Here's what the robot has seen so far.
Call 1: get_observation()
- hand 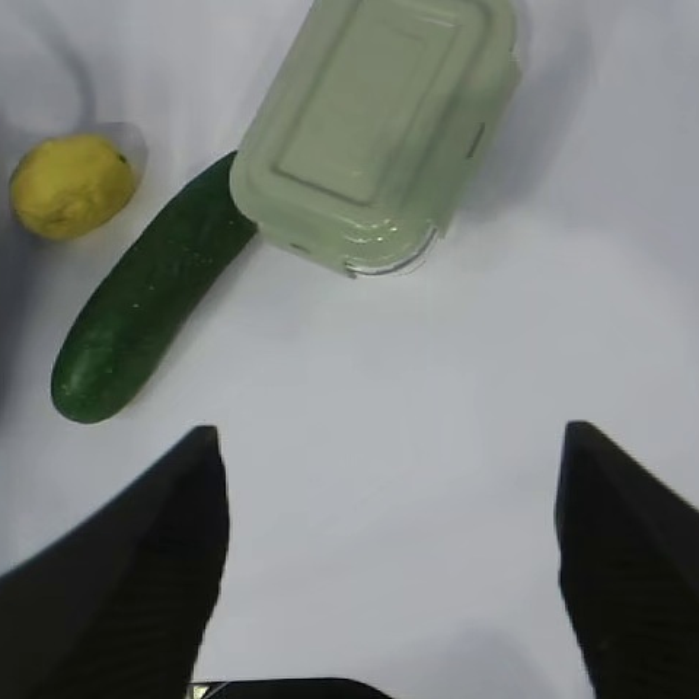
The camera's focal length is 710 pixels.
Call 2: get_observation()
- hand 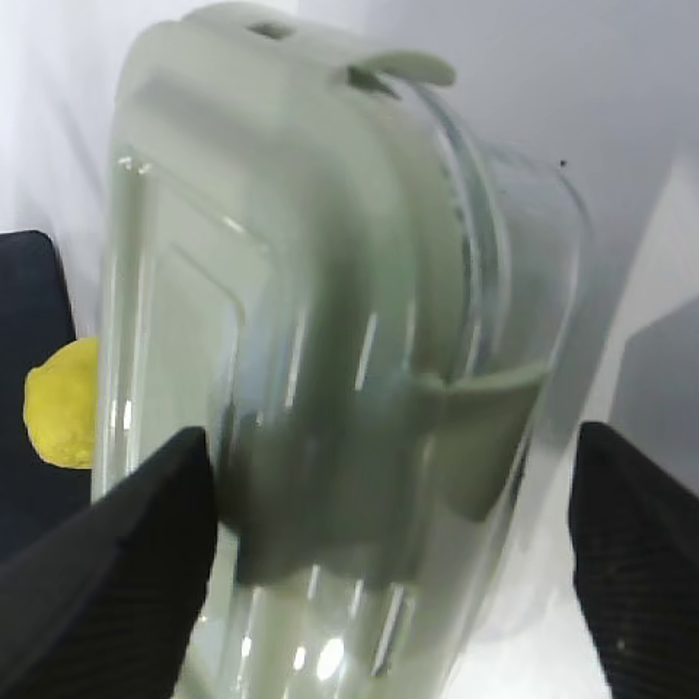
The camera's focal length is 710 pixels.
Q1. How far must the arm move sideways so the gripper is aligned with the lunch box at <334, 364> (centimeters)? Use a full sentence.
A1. Laterally, the lunch box at <334, 364> lies away from the gripper tips by 0.7 centimetres left.

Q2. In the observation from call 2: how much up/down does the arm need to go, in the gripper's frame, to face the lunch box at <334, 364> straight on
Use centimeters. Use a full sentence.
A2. In the end effector frame, the vertical misalignment between the approach axis and the lunch box at <334, 364> is 3.1 centimetres up.

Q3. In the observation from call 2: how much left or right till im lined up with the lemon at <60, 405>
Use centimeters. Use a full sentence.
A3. The lateral shift required before the jaws line up with the lemon at <60, 405> is 11.9 centimetres left.

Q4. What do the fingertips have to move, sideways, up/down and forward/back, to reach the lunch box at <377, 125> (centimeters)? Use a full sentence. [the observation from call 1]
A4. Seen from the gripper's frame, the fingertips reach the lunch box at <377, 125> by moving 0.0 centimetres left, 2.3 centimetres up and 21.9 centimetres forward.

